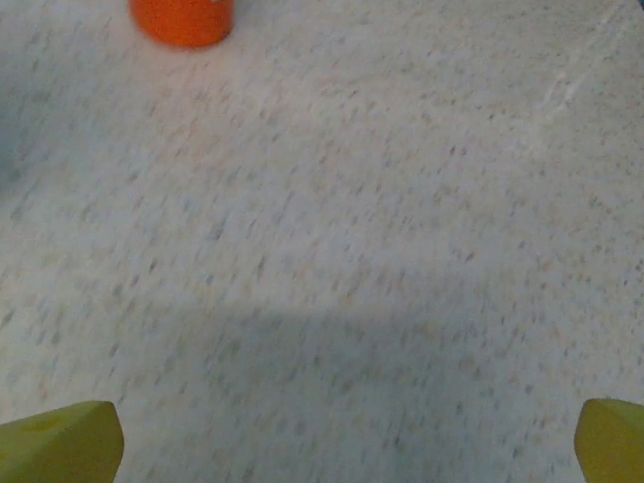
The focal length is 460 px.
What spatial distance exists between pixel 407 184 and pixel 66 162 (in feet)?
0.491

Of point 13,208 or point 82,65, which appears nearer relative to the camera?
point 13,208

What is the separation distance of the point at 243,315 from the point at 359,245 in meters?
0.059

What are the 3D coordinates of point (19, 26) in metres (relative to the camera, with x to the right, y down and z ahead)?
(-0.145, -0.103, 0.227)

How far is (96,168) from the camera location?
7.65 inches

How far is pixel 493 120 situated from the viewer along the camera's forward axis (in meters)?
0.259

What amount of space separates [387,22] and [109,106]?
0.568 feet

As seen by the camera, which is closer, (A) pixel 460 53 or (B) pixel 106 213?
(B) pixel 106 213

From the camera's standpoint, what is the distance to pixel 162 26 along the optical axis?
0.746 ft

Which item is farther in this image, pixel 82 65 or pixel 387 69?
pixel 387 69

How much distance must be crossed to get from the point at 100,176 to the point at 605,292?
0.763 feet

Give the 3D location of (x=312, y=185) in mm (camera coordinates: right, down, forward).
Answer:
(-4, -25, 211)

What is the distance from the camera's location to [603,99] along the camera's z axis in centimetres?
29.2

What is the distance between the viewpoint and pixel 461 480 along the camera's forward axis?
0.513 ft

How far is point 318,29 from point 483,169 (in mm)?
126

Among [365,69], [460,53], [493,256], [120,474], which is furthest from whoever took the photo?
[460,53]

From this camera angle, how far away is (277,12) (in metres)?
0.271

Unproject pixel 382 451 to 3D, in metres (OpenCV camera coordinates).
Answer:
(0.021, 0.074, 0.157)

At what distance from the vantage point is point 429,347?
180mm

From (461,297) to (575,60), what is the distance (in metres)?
0.219

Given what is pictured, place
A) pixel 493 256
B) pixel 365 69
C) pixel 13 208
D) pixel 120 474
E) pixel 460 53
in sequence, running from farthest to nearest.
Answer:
pixel 460 53 > pixel 365 69 > pixel 493 256 > pixel 13 208 > pixel 120 474

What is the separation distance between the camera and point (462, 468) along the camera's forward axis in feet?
0.520

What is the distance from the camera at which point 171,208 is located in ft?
0.628
